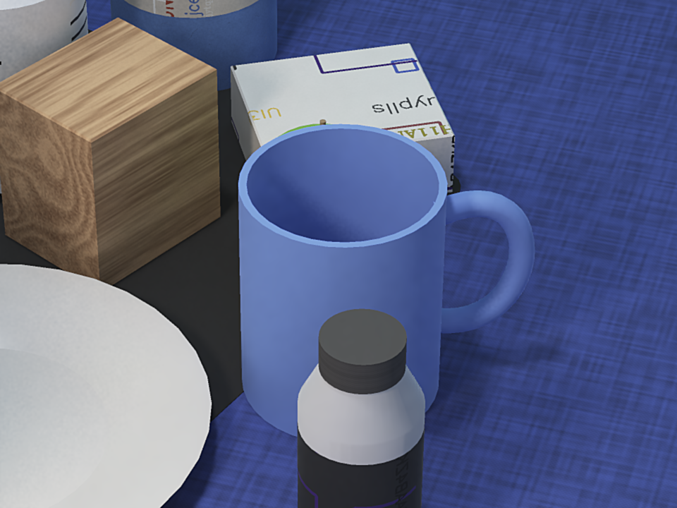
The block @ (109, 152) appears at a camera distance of 39.3 in.
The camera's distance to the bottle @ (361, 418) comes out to 33.9 in.
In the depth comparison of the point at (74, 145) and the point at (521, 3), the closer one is the point at (74, 145).
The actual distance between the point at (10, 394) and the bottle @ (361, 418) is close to 6.9 in.
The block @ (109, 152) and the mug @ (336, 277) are 5.2 in apart.
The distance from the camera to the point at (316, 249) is 35.7 in.
